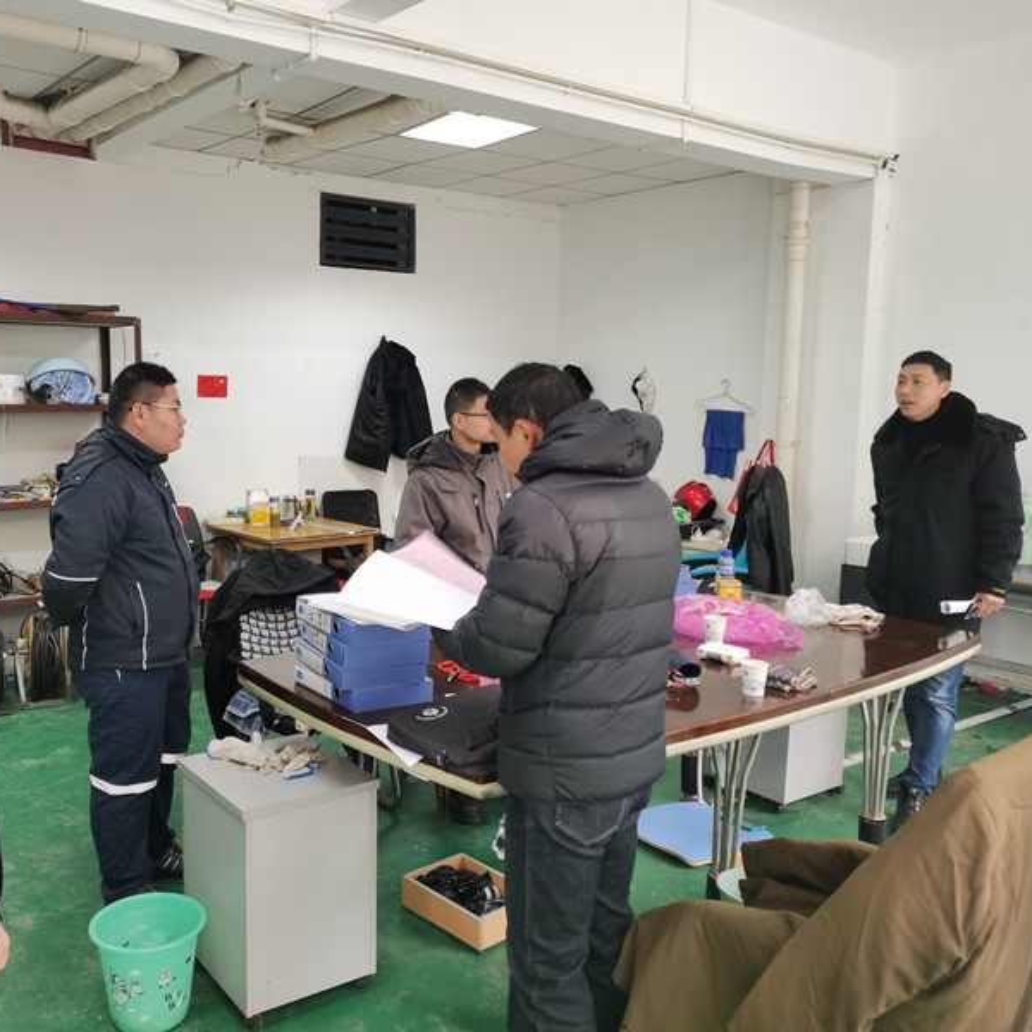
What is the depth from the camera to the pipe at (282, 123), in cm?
537.0
